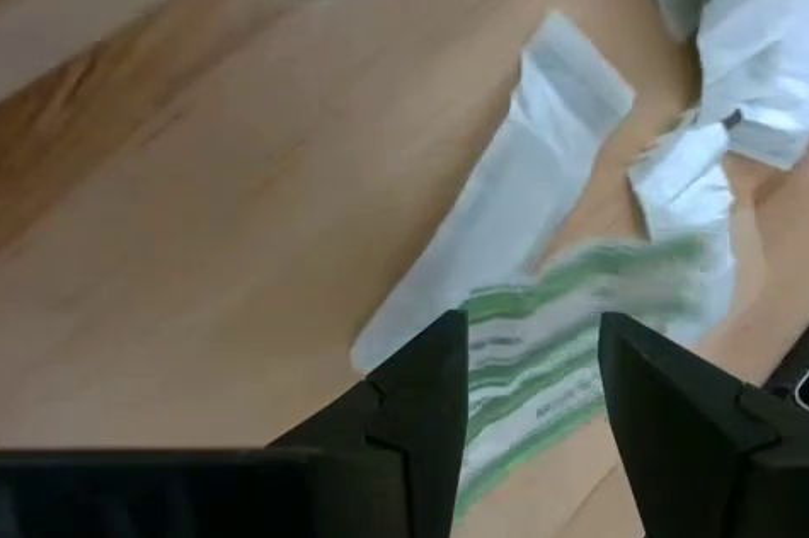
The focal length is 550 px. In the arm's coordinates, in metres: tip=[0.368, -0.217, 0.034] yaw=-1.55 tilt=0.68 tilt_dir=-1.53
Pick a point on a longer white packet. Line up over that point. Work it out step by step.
Longer white packet: pixel (499, 203)
Where the gripper would land: (479, 307)
Offset right in the picture: about 0.005 m
Offset up in the picture: about 0.024 m
Picture right, in the arm's axes = (cos(yaw), sin(yaw)) = (cos(-1.55), sin(-1.55)) = (0.021, -1.000)
Picture up, in the arm's axes = (-sin(yaw), cos(yaw)) = (1.000, 0.021)
Move = offset right * picture right + offset up * picture up = 0.005 * (0.021, -1.000) + 0.024 * (1.000, 0.021) = (0.024, -0.004) m
New position = tip + move = (0.368, -0.217) + (0.024, -0.004) = (0.392, -0.221) m
Distance to move = sqrt(0.024^2 + (-0.004)^2) = 0.024 m
Lined up already (within 0.02 m)? 0.024 >= 0.02, so no
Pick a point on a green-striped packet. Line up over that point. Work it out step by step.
Green-striped packet: pixel (552, 349)
Where the gripper would land: (479, 307)
Offset right in the picture: about 0.024 m
Offset up in the picture: about -0.019 m
Picture right, in the arm's axes = (cos(yaw), sin(yaw)) = (cos(-1.55), sin(-1.55)) = (0.021, -1.000)
Picture up, in the arm's axes = (-sin(yaw), cos(yaw)) = (1.000, 0.021)
Move = offset right * picture right + offset up * picture up = 0.024 * (0.021, -1.000) + (-0.019) * (1.000, 0.021) = (-0.018, -0.024) m
New position = tip + move = (0.368, -0.217) + (-0.018, -0.024) = (0.350, -0.241) m
Distance to move = sqrt((-0.018)^2 + (-0.024)^2) = 0.030 m
Lined up already (within 0.02 m)? 0.030 >= 0.02, so no
